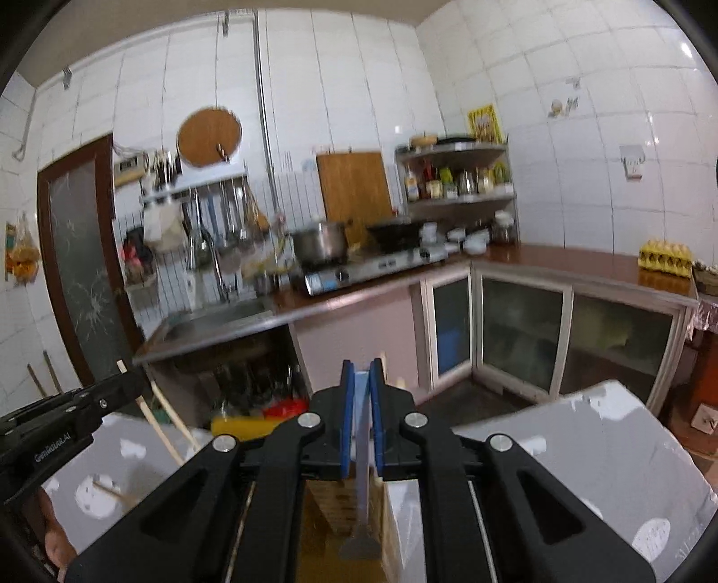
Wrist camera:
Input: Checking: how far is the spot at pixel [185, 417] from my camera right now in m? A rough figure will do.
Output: 0.9 metres
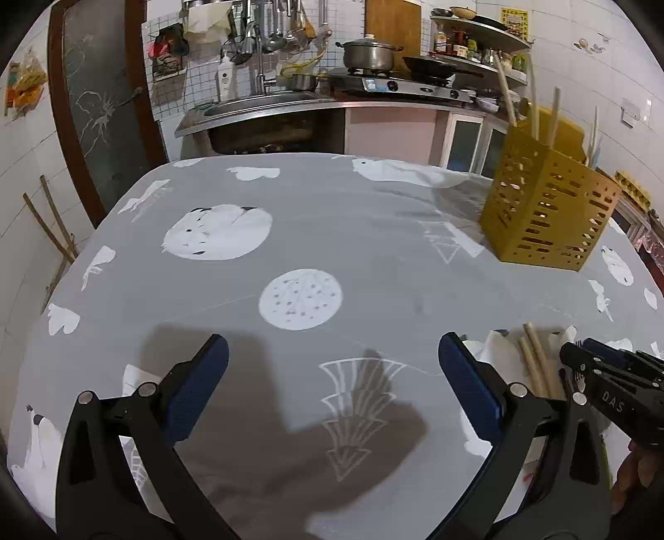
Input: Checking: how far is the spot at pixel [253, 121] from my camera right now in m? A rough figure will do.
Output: 0.8 metres
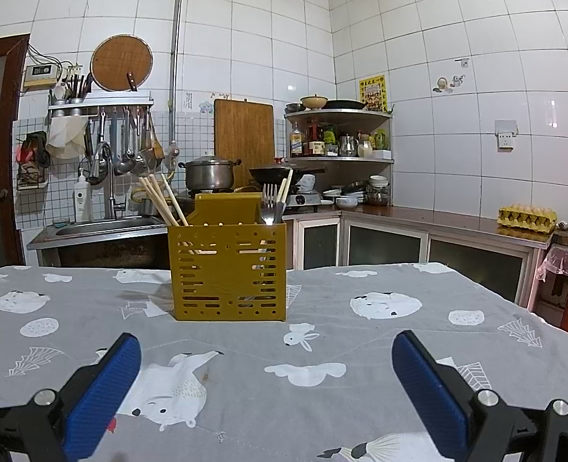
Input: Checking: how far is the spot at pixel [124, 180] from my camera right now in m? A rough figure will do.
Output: 1.5 metres
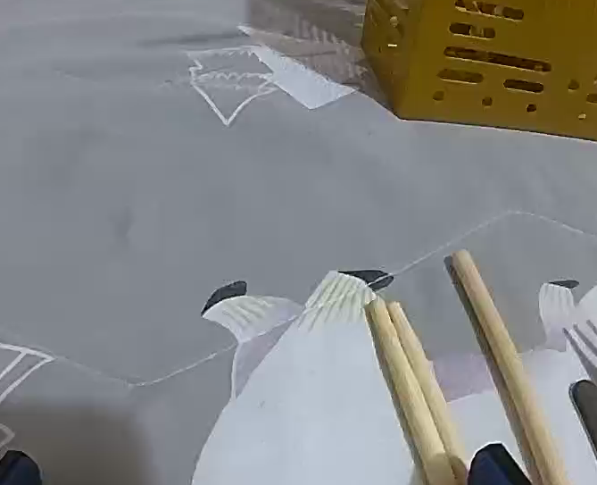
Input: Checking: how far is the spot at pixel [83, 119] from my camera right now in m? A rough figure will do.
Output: 0.2 metres
